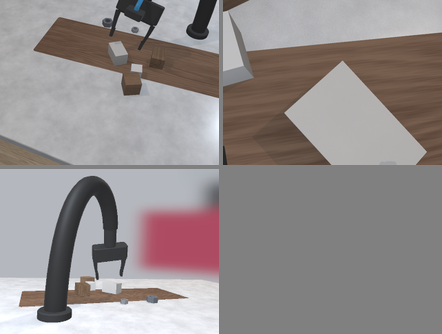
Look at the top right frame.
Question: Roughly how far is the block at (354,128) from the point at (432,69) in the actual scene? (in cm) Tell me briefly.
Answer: Looks like 10.3 centimeters.

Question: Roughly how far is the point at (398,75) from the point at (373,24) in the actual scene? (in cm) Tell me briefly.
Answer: Looks like 4.7 centimeters.

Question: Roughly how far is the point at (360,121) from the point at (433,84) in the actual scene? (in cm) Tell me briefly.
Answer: Looks like 9.3 centimeters.

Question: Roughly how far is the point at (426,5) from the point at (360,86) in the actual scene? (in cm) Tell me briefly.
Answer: Looks like 11.9 centimeters.

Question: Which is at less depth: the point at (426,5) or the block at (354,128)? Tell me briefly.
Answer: Should be the block at (354,128).

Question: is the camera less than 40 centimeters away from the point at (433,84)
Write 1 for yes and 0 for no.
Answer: 1

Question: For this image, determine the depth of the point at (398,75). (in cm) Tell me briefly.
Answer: Somewhere near 19.9 centimeters.

